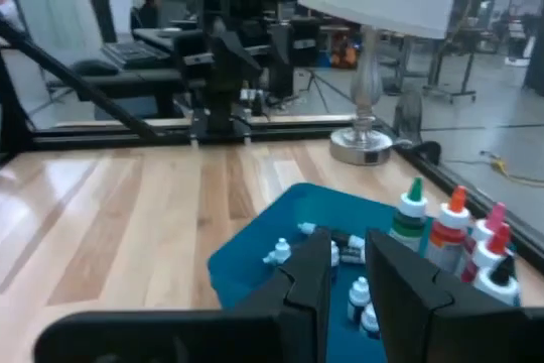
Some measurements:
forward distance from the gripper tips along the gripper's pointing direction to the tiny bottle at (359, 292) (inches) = 5.9
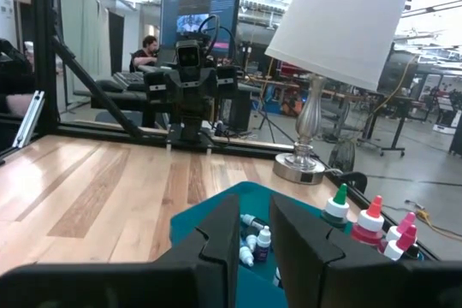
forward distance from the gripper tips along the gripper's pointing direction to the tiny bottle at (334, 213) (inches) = 8.0
